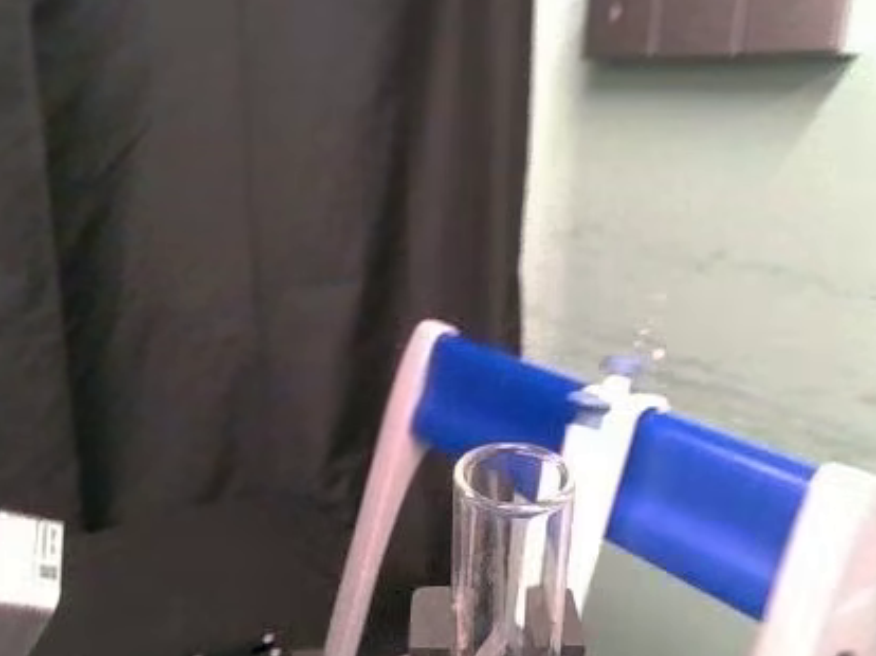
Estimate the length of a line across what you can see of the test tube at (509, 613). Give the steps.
Real span ≈ 1.8 cm
Endpoints: (454, 611), (564, 615)
Span in the image = √((564 - 454)² + (615 - 611)²) = 110 px
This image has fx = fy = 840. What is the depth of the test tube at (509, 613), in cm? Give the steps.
Distance from the camera = focal length · real span / span in the image = 840 · 1.8 / 110 = 13.7 cm
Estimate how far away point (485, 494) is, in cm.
13.5
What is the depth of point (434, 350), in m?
0.532
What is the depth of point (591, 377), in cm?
94.7
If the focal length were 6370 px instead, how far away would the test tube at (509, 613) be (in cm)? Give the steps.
Distance from the camera = focal length · real span / span in the image = 6370 · 1.8 / 110 = 104.2 cm
